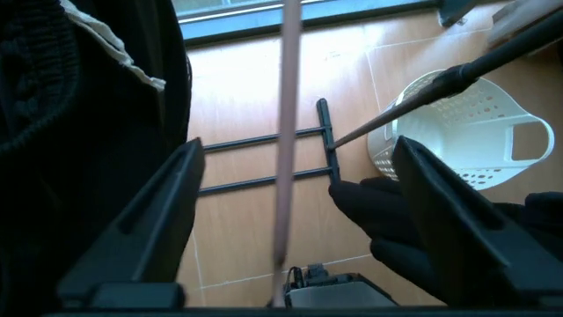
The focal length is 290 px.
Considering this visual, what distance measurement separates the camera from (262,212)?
1.174 m

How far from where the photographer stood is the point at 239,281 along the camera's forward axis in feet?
3.690

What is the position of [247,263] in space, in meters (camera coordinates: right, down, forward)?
(-0.118, 0.423, 1.142)

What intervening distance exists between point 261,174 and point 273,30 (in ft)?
2.053

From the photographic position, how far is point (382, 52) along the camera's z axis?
130.2 centimetres

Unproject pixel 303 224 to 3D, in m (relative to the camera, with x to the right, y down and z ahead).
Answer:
(0.105, 0.272, 1.162)

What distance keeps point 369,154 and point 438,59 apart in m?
0.580

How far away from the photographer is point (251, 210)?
1178mm

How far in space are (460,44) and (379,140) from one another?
27.79 inches

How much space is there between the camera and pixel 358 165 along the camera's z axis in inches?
49.34

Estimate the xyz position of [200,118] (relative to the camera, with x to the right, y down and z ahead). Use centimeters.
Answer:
(-33.3, -17.1, 123.9)

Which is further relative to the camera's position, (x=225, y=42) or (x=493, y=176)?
(x=225, y=42)

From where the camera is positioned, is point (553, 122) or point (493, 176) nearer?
point (493, 176)

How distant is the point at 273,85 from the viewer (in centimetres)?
126.2

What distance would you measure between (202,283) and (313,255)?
45.0 centimetres

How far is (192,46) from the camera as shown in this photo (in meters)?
1.248

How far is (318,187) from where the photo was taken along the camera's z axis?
1.194 m

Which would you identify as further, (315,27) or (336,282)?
(315,27)

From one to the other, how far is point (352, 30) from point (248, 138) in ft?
2.272

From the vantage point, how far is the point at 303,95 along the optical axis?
1.256 meters

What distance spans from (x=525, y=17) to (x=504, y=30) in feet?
0.318
